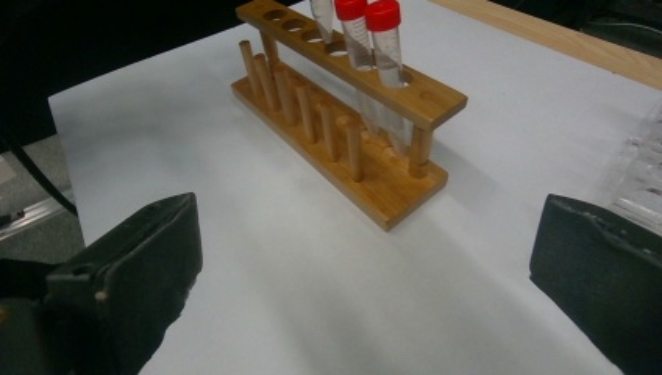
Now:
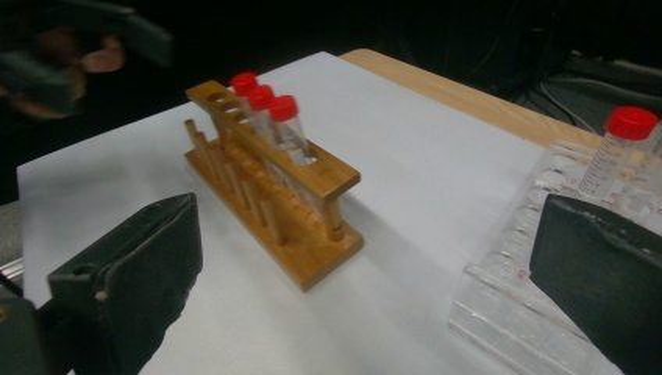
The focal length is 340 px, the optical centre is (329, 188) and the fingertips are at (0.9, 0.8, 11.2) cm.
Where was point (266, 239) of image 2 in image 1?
[339, 175]
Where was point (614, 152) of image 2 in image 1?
out of view
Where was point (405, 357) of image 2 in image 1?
[507, 300]
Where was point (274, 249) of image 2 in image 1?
[349, 185]
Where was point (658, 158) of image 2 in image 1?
out of view
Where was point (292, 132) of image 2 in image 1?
[388, 47]
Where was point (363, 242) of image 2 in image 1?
[446, 181]
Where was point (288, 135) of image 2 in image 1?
[382, 50]
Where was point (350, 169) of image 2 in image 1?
[456, 92]
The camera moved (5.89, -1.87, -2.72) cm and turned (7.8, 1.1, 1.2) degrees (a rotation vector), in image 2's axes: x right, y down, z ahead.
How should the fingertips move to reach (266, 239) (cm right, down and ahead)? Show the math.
Match in image 1: (339, 175)
Lens distortion: small
Corrected for the turn = (339, 175) rotated by (-7.8, -1.1, -1.2) degrees = (333, 221)
Disparity in x = 333 − 266 = 67 px
Pixels from centre = 333 − 329 = 4 px
Depth = (focal length × move right − pixels from centre × move ahead) / disparity = (340 × 5.89 − 4 × (-2.72)) / 67 = (2002.6 − (-10.88)) / 67 = 2013.48 / 67 = 30.1 cm
Right of the camera = (x − centre x) × depth / focal length = (266 − 329) × 30.1 / 340 = -5.6 cm
Down from the camera = (y − centre y) × depth / focal length = (239 − 188) × 30.1 / 340 = 4.5 cm
From the fingertips = (right, down, depth) − fingertips = (-5.6, 4.5, 30.1) − (0.9, 0.8, 11.2) = (-6.5, 3.7, 18.9) cm
Between the fingers? no
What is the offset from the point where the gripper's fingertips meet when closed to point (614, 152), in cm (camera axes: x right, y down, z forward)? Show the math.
Match in image 1: out of view, so can't triangulate
Depth by eye ≈ 20.4 cm
Right of the camera ≈ 17.3 cm
Down from the camera ≈ -2.2 cm
From the fingertips = (right, down, depth) − fingertips = (17.3, -2.2, 20.4) − (0.9, 0.8, 11.2) = (16.4, -3.0, 9.2) cm
Between the fingers? no
